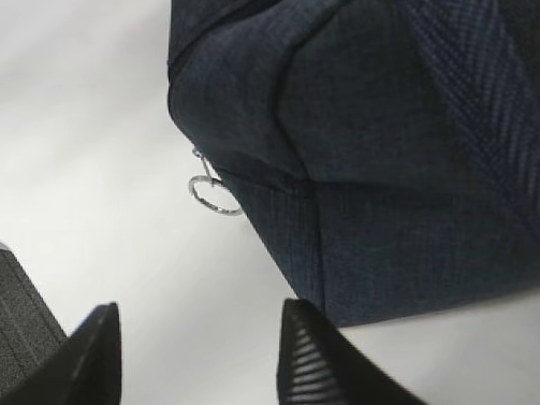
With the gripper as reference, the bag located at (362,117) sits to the right.
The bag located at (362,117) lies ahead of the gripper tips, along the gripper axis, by 1.2in.
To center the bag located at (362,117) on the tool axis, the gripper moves 1.7in to the right and 1.7in up.
